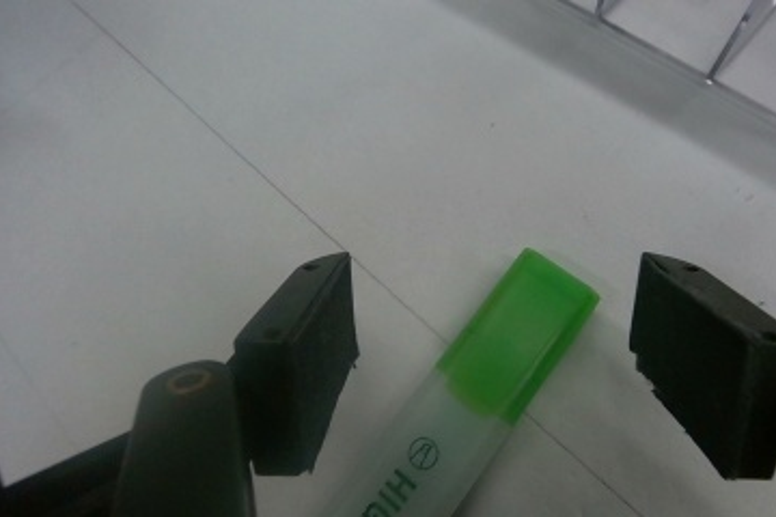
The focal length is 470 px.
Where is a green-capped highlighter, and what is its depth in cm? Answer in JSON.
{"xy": [445, 436], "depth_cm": 10.8}
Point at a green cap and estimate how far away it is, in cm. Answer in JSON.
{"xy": [499, 360], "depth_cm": 11.1}
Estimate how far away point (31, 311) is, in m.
0.145
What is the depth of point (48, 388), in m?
0.137
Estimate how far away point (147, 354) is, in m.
0.136
